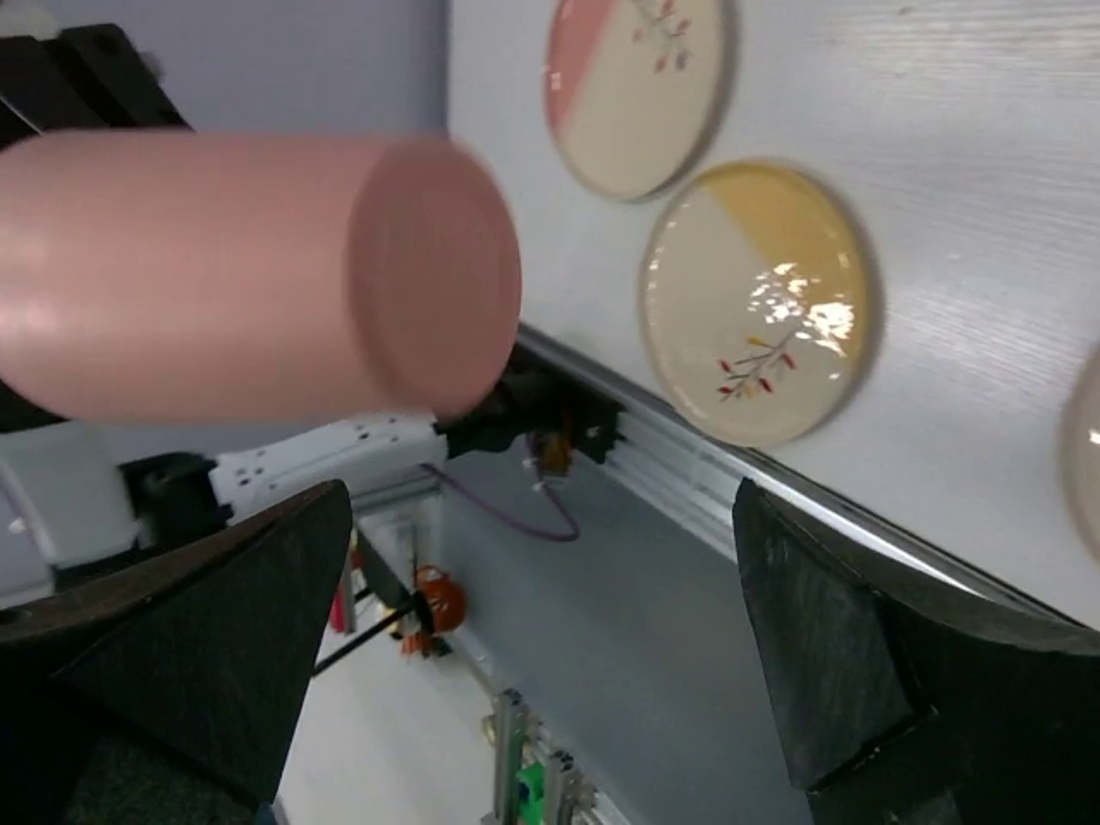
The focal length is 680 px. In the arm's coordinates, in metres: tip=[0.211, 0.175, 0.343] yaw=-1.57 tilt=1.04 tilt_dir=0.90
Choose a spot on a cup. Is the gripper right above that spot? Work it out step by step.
Cup: pixel (258, 275)
Spot straight below the gripper: (1086, 324)
Offset right in the picture: about -0.042 m
Offset up in the picture: about 0.047 m
Picture right, in the arm's axes = (cos(yaw), sin(yaw)) = (cos(-1.57), sin(-1.57)) = (0.001, -1.000)
Picture up, in the arm's axes = (-sin(yaw), cos(yaw)) = (1.000, 0.001)
Move = offset right * picture right + offset up * picture up = -0.042 * (0.001, -1.000) + 0.047 * (1.000, 0.001) = (0.047, 0.042) m
Goal = tip + move = (0.211, 0.175) + (0.047, 0.042) = (0.258, 0.217) m
Length of the move = sqrt(0.047^2 + 0.042^2) = 0.063 m
Lined up (within 0.02 m)? 0.063 >= 0.02, so no
